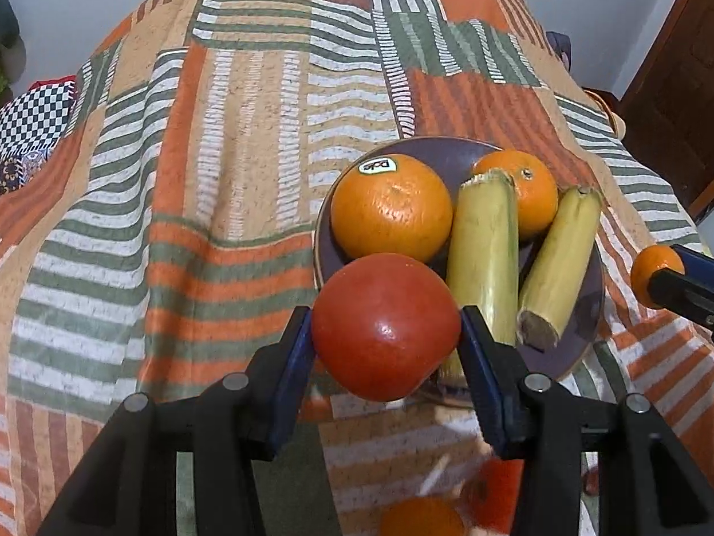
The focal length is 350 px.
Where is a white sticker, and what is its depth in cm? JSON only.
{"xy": [377, 165], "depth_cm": 18.3}
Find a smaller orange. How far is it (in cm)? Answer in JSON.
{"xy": [528, 191], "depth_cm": 20.7}
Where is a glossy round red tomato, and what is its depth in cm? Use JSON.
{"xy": [384, 325], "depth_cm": 9.6}
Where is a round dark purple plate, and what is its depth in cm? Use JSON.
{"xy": [588, 308], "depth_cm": 19.9}
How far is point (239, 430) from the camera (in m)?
0.06
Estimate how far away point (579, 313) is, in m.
0.20
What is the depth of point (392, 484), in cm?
13.8
